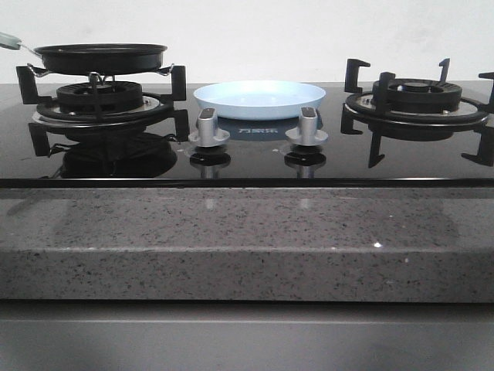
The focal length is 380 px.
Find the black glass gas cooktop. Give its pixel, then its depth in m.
(257, 154), 0.848 m
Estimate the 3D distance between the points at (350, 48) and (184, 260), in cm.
66.1
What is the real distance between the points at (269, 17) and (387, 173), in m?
0.422
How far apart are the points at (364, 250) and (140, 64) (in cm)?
36.2
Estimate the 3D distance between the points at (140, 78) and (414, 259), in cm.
70.1
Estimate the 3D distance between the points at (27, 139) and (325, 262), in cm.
82.7
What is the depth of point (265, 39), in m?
0.755
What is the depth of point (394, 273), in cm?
23.8
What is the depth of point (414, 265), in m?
0.236
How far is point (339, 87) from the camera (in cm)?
78.4
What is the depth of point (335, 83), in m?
0.781
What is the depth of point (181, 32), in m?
0.756
